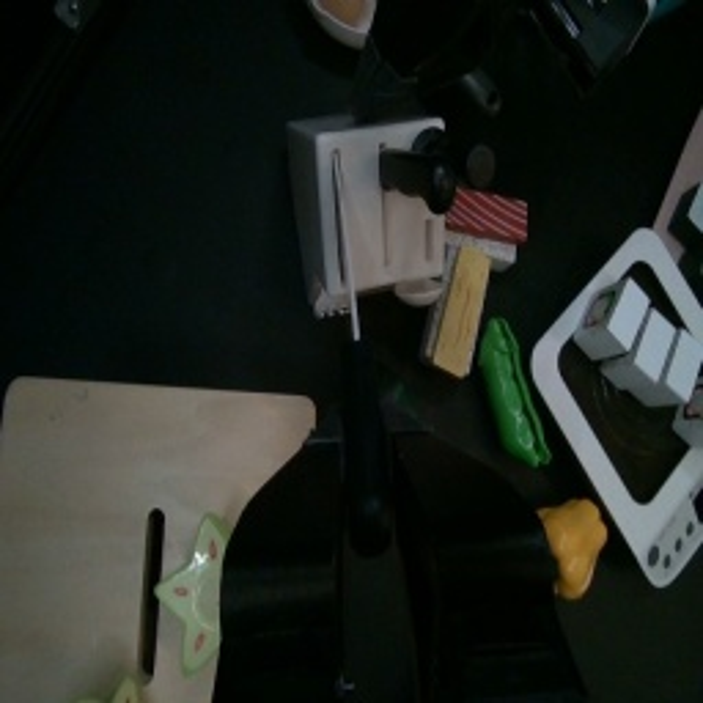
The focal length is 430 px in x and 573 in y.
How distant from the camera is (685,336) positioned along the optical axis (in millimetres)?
284

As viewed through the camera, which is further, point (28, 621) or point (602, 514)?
point (602, 514)

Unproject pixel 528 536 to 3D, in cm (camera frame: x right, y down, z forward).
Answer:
(3.0, 2.3, 7.3)

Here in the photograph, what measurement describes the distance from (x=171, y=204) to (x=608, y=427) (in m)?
0.34

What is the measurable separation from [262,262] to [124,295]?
0.10 meters

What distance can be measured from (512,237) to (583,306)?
6.5cm

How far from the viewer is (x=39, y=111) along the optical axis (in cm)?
29.5

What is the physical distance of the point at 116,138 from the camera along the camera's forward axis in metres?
0.31

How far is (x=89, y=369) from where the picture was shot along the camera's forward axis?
0.29 m

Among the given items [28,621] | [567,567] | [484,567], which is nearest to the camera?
[484,567]

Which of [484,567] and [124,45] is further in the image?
[124,45]

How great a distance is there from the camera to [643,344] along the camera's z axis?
0.28m

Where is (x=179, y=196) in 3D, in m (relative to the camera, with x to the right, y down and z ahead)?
(-0.125, -0.086, 0.310)

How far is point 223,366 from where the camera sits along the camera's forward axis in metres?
0.30

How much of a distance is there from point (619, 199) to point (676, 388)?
0.14 meters

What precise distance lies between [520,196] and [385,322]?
0.452 feet

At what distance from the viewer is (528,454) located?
304 millimetres

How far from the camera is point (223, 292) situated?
0.31 metres

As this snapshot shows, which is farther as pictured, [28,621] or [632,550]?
[632,550]

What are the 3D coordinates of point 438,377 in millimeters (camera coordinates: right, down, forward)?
(64, 12, 325)

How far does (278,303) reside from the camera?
1.027 feet

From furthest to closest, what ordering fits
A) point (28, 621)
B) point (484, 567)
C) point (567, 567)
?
point (567, 567) > point (28, 621) > point (484, 567)

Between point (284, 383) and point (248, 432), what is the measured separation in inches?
4.10
